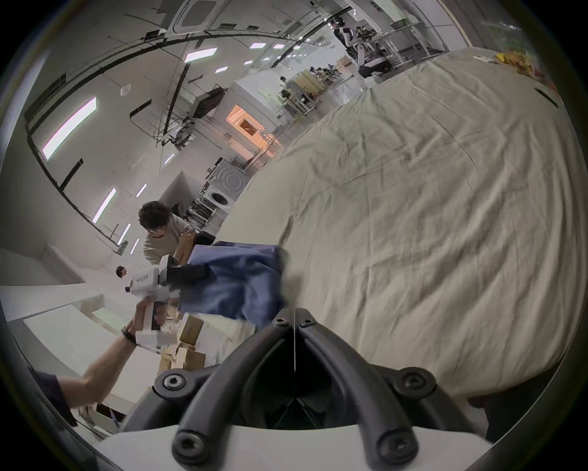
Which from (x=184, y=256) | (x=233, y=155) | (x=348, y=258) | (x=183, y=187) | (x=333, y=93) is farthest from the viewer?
(x=233, y=155)

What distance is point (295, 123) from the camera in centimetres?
485.6

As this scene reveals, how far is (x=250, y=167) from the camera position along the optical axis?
20.113 ft

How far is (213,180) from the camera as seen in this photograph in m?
2.499

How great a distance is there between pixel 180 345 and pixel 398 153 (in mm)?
2530

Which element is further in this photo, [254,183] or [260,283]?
[254,183]

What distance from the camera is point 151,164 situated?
204.97 inches

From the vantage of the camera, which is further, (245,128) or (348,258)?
(245,128)

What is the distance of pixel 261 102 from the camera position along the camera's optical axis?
5.474 m

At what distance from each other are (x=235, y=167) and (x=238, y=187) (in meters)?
0.376

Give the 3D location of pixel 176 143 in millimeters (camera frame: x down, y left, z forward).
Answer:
(-3996, 5118, 5773)

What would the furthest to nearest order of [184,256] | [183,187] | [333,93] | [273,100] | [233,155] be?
[233,155] → [183,187] → [273,100] → [333,93] → [184,256]

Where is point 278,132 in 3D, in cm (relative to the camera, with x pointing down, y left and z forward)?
(-415.9, 64.1, 618.5)

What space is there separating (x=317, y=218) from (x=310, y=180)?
184 mm

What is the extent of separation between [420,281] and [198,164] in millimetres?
8271

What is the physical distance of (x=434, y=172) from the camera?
20.9 centimetres

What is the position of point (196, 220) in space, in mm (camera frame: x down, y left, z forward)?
(-596, 3959, 6328)

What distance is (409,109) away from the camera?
1.065 feet

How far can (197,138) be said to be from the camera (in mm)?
6443

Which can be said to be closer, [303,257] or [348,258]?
[348,258]

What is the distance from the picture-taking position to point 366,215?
11.02 inches

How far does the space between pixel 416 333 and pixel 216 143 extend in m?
8.661

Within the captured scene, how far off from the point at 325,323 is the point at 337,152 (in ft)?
1.517
